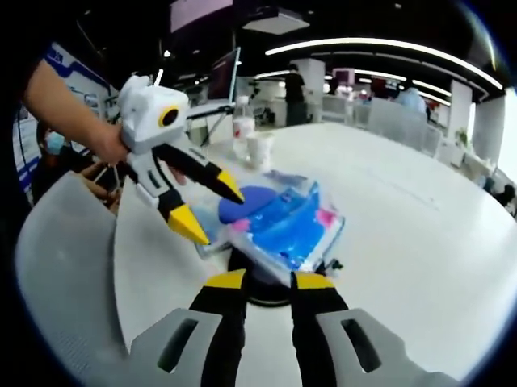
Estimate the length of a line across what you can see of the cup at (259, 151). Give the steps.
Physical span ≈ 5.2 cm
Opposite edges: (248, 151), (271, 151)
Span in pixels = 271 - 248 = 23 px
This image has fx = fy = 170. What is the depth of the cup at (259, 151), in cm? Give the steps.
Depth = focal length * physical span / span in pixels = 170 * 5.2 / 23 = 38.4 cm
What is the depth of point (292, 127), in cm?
81.6
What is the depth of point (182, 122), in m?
0.17
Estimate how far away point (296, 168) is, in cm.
41.3
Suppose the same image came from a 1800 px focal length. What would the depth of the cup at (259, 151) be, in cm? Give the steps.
Depth = focal length * physical span / span in pixels = 1800 * 5.2 / 23 = 407.0 cm
